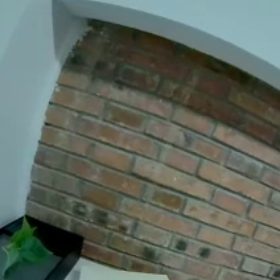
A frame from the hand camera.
**please estimate depth for the red brick wall at [246, 203]**
0.53 m

**What's the distance between the spot at pixel [254, 177] and the red brick wall at [246, 203]?**
0.09 m

**If you stretched a string from the spot at pixel [29, 177] straight to the spot at pixel [276, 199], how long would it be?**
0.80 m

**Tell me which of the spot at pixel [27, 247] and the spot at pixel [169, 161] is more distant from the lens.**
the spot at pixel [169, 161]

**Which is nearest the camera out of the spot at pixel [254, 177] and the spot at pixel [29, 177]?**
the spot at pixel [254, 177]

**Out of the spot at pixel [120, 30] and the spot at pixel [276, 199], which one is the farther away?**
the spot at pixel [120, 30]

**Where along the depth axis is the spot at pixel [144, 172], counting from the camera?**
0.59 m

**Determine the distance from the spot at pixel [27, 247] to the spot at pixel [120, 30].**
0.65 m

